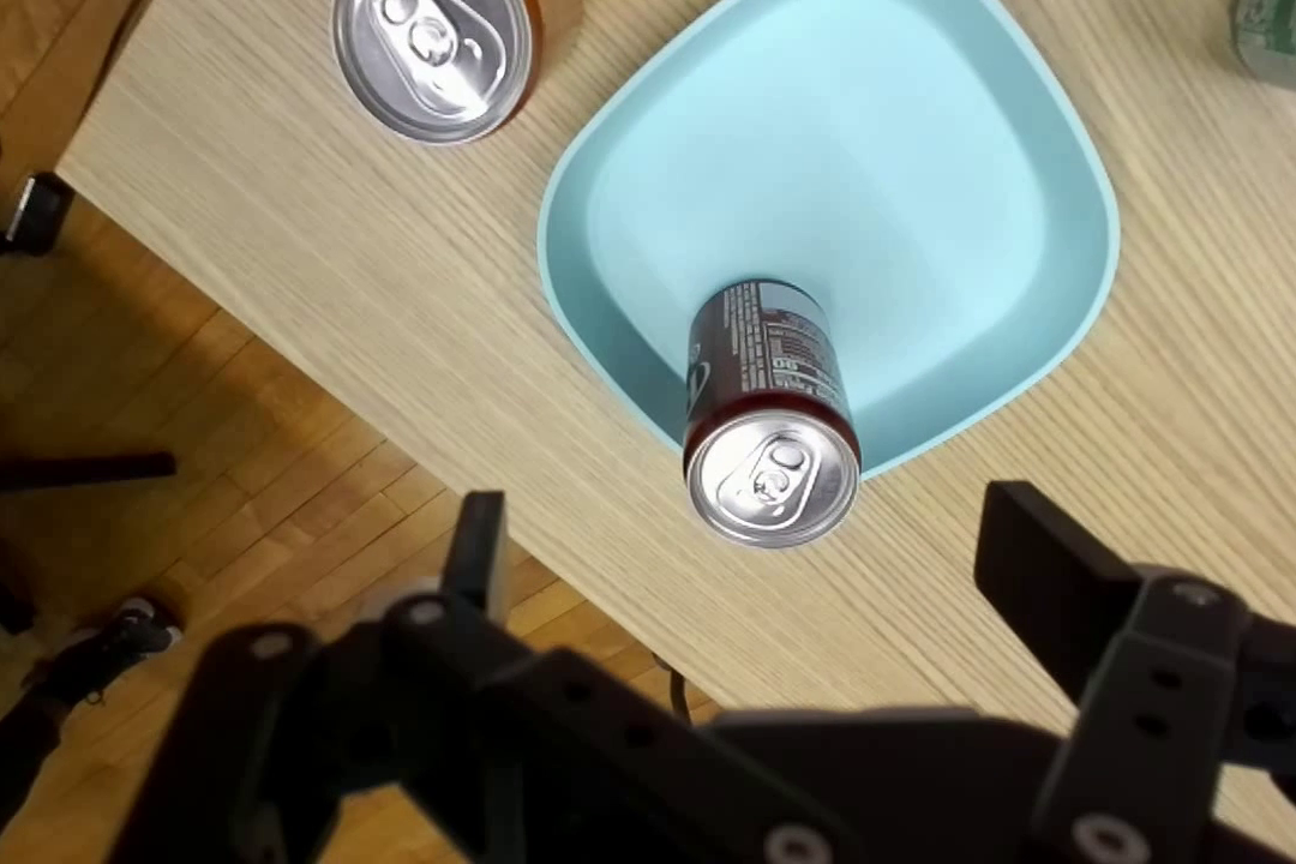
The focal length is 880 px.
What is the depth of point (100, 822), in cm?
185.5
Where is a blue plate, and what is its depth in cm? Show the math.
Location: (858, 156)
Opposite edges: (614, 390), (1046, 66)
Span in the image = sqrt((1046 - 614)**2 + (390 - 66)**2) = 540 px
Physical span ~ 18.1 cm
Depth = focal length * physical span / span in the image = 880 * 18.1 / 540 = 29.5 cm
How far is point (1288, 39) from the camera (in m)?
0.264
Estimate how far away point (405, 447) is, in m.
0.413
